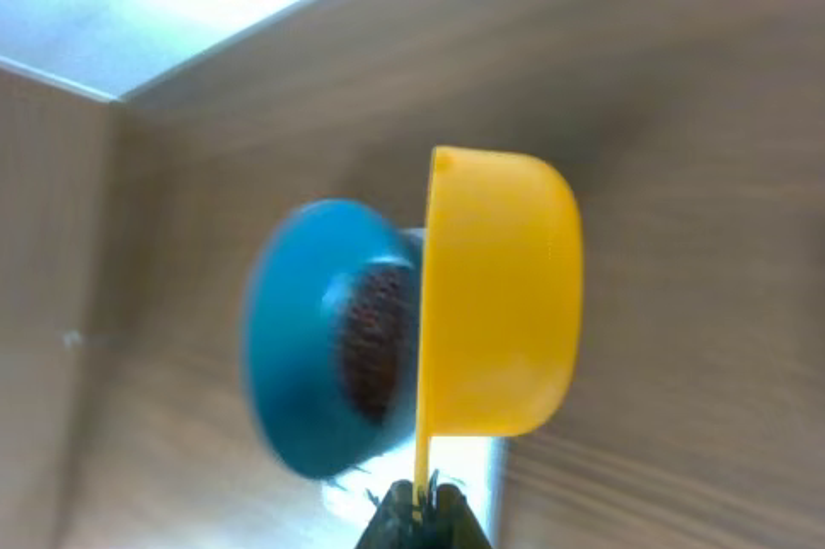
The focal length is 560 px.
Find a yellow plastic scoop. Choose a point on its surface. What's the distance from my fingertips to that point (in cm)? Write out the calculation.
Where the fingertips would meet: at (430, 509), depth ≈ 9.5 cm
Yellow plastic scoop: at (501, 273), depth ≈ 10.2 cm
Forward = object depth − fingertip depth = 10.2 − 9.5 = 0.7 cm
Right of the fingertips ≈ 1.3 cm
Down from the fingertips ≈ -4.1 cm
Straight-line distance = √(forward² + right² + down²) = √(0.7² + 1.3² + (-4.1)²) = 4.4 cm
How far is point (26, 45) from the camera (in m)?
0.787
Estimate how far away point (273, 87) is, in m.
0.605
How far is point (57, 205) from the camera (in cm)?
92.0
